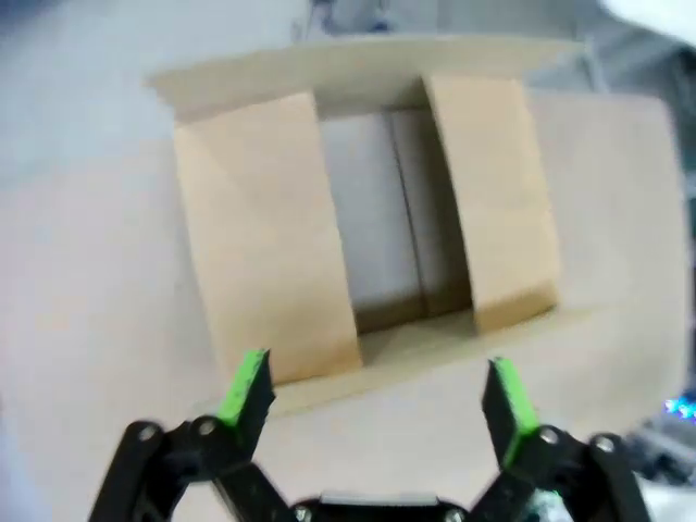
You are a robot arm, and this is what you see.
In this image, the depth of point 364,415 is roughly 466 millimetres.
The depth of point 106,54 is 1039 millimetres.
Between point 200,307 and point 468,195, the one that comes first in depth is point 468,195.
